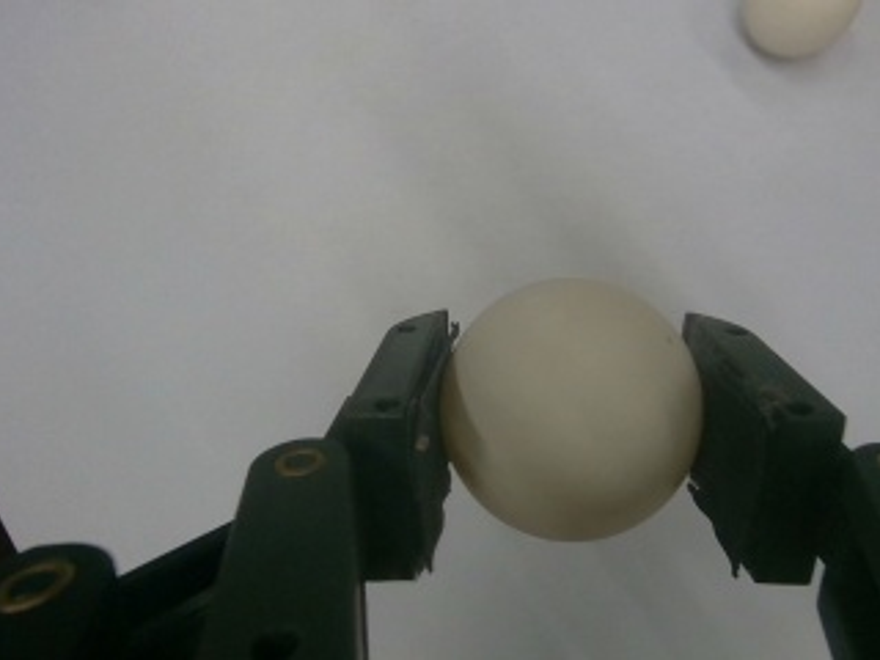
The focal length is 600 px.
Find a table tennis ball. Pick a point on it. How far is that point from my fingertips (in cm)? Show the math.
Where the fingertips would meet: pixel (552, 364), depth ≈ 11.2 cm
Table tennis ball: pixel (573, 380), depth ≈ 8.3 cm
Forward = object depth - fingertip depth = 8.3 - 11.2 = -2.9 cm
Right of the fingertips ≈ 0.1 cm
Down from the fingertips ≈ 0.1 cm
Straight-line distance = √(forward² + right² + down²) = √((-2.9)² + 0.1² + 0.1²) = 2.9 cm
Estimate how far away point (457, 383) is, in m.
0.089
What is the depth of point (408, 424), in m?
0.073
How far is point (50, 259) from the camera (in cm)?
19.6
